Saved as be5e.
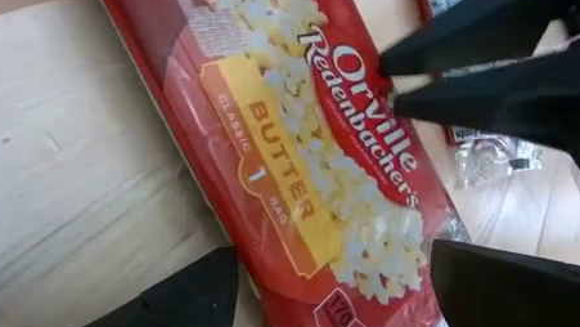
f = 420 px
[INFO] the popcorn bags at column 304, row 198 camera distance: 11.6 cm.
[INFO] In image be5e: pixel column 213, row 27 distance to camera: 11.0 cm.
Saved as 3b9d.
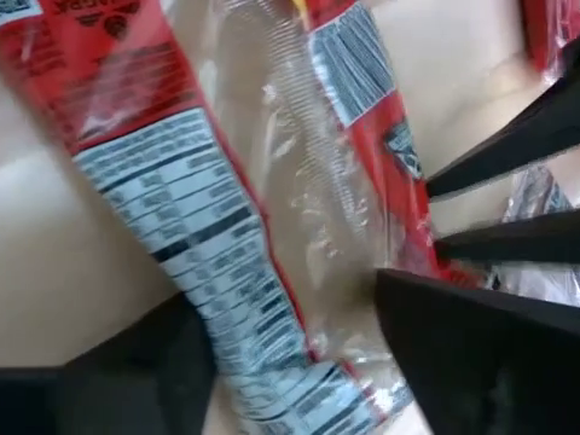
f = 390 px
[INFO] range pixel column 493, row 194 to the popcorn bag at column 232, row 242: 13.7 cm.
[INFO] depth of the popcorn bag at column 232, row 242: 8.3 cm.
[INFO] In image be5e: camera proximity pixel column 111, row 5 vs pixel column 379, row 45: Pixel column 111, row 5.
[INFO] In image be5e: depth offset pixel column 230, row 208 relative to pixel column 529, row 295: 3.5 cm.
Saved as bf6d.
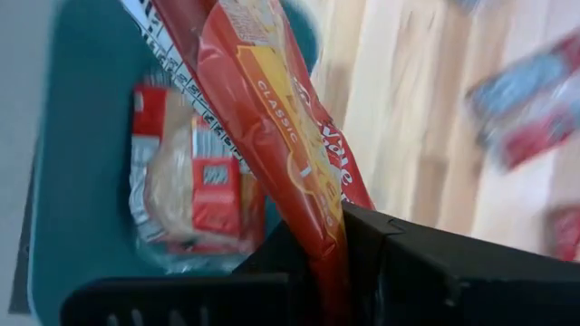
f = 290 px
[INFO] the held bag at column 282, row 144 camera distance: 7.3 cm.
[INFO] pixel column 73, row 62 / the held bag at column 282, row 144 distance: 22.8 cm.
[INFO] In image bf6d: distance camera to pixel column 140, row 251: 31.5 cm.
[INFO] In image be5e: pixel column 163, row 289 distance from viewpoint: 8.0 cm.
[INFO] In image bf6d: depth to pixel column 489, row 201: 33.6 cm.
